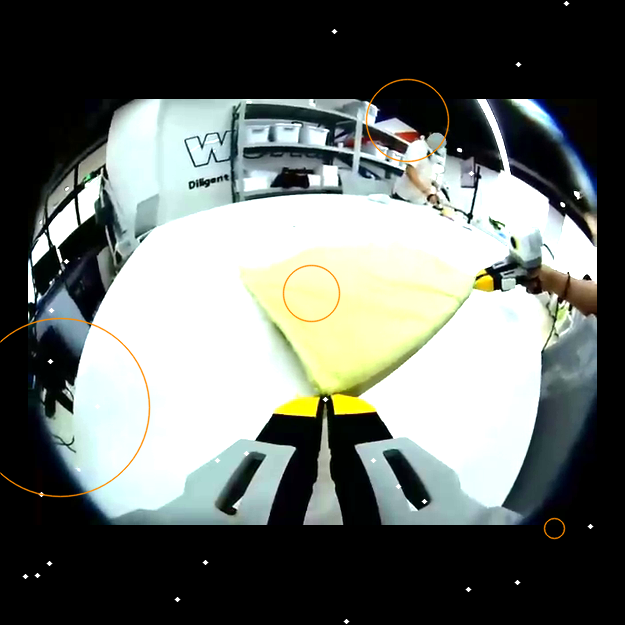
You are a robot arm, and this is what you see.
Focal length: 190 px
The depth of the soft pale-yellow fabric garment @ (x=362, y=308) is 7 in.
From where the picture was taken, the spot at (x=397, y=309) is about 8 in away.
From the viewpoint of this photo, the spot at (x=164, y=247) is 14 in away.
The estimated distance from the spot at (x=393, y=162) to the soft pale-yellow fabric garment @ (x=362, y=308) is 129 in.
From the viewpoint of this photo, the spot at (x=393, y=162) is 83 in away.
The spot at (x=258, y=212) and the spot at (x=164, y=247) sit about 13 in from each other.
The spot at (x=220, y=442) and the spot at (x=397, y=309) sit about 8 in from each other.
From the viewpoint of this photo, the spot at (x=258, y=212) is 22 in away.
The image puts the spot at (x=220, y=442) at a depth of 4 in.
